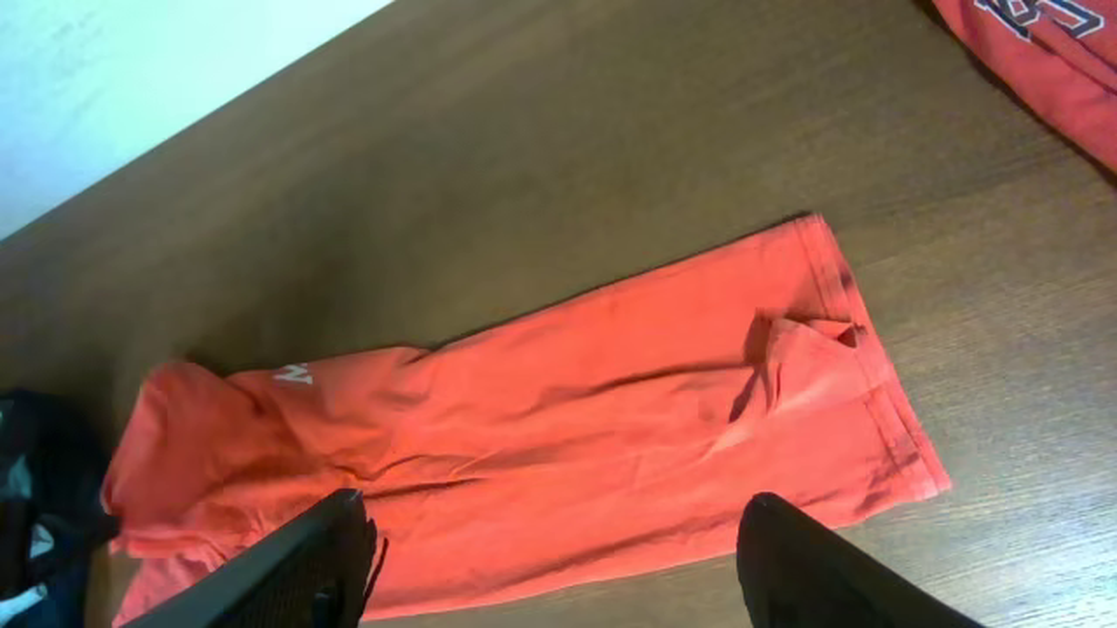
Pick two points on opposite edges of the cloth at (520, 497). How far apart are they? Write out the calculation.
Actual size ≈ 20.5 cm
Edges: (483, 333), (542, 591)
Apparent size = √((542 − 483)² + (591 − 333)²) = 265 px
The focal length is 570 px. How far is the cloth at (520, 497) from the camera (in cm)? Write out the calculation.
Depth = focal length × actual size ÷ apparent size = 570 × 20.5 ÷ 265 = 44.1 cm
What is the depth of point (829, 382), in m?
0.369
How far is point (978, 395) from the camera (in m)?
0.358
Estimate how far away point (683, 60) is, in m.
0.471
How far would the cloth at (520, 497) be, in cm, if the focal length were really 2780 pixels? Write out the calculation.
Depth = focal length × actual size ÷ apparent size = 2780 × 20.5 ÷ 265 = 215.1 cm
